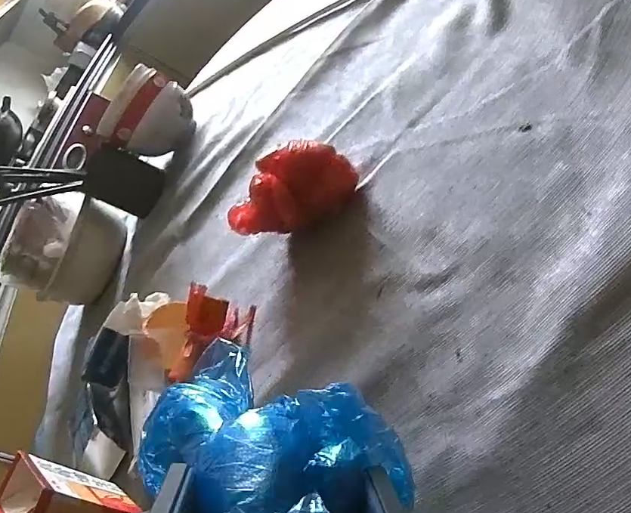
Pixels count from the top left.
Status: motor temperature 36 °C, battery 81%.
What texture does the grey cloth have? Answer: Fine ribbed lines, with wrinkles
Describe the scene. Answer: A tilted view shows a grey cloth-covered surface with a crumpled red bundle lying on it and a shiny blue plastic bag at the gripper. Along the left are bowl-like containers, crumpled packaging and part of a printed box. Light comes in from the top, leaving a soft shadow below the red bundle.
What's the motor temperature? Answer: 36 °C
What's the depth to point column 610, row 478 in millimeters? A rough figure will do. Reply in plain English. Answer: The camera sees point column 610, row 478 at a depth of 118 mm.
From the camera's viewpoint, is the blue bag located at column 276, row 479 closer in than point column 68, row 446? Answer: yes
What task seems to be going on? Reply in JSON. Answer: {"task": "handling a blue plastic bag with a gripper"}
